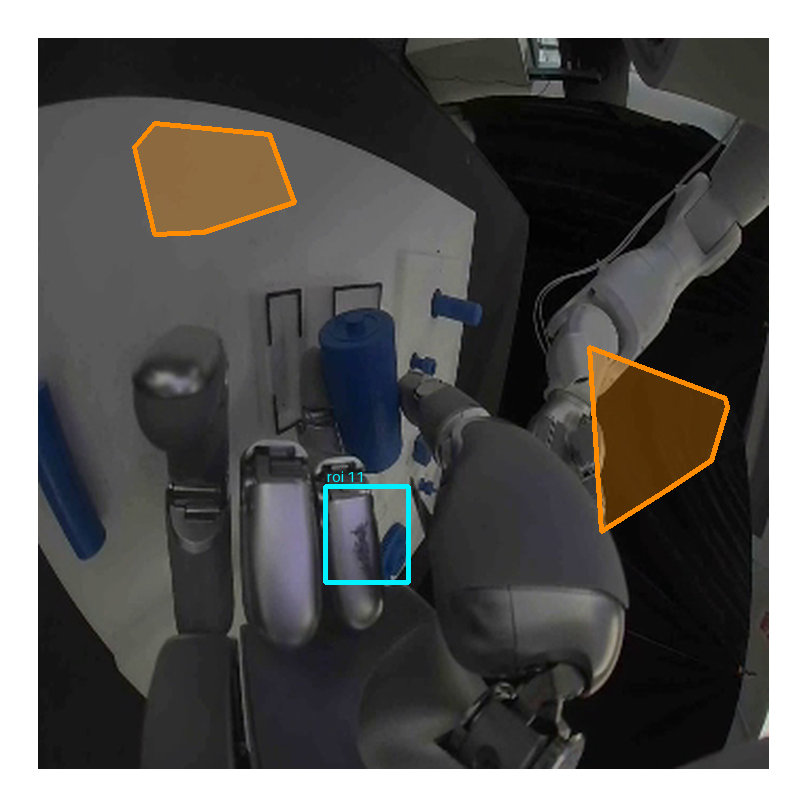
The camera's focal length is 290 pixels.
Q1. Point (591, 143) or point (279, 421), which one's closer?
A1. point (279, 421)

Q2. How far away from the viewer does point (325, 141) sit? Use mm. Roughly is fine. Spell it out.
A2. one hundred twenty-six millimetres

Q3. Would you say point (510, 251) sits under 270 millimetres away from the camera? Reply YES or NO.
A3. NO

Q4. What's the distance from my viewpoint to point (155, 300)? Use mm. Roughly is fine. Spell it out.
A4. seventy-nine millimetres

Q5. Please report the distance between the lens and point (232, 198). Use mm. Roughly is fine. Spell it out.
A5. ninety-five millimetres

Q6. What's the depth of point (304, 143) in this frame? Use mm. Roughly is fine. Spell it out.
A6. one hundred sixteen millimetres

